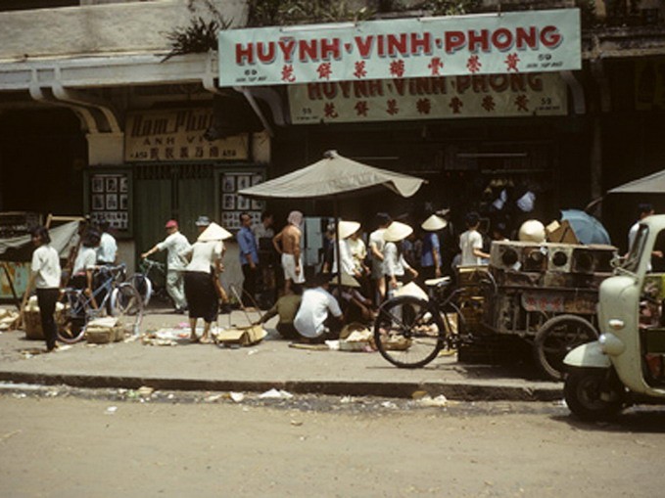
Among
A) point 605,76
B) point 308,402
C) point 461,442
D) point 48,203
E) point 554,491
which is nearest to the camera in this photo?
point 554,491

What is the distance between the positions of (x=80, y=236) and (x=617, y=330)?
9094 mm

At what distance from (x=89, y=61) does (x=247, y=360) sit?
7804mm

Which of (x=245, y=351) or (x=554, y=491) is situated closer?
(x=554, y=491)

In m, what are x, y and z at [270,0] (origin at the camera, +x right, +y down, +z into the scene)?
(-1.06, -4.27, 14.74)

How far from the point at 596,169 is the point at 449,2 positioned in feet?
12.3

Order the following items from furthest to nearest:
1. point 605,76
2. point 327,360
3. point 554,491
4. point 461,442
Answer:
point 605,76, point 327,360, point 461,442, point 554,491

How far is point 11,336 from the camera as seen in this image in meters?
13.0

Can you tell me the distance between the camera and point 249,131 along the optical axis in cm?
1602

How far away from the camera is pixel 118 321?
1229cm

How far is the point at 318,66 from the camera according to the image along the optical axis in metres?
13.9

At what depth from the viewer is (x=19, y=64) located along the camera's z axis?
1578 cm

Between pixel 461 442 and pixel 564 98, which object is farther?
pixel 564 98

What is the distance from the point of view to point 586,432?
6714 millimetres

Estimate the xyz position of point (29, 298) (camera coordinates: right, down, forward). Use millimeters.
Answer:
(-4679, 772, 13276)

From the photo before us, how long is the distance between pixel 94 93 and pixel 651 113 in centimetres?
1010

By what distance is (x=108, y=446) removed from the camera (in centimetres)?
639

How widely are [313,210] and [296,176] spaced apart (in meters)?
4.32

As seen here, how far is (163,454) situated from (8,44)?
41.9 ft

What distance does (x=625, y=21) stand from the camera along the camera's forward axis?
13.2 meters

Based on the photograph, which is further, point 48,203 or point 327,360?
point 48,203

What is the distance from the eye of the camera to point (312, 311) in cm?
1122

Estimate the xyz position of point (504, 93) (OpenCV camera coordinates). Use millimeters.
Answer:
(2926, -2643, 14569)
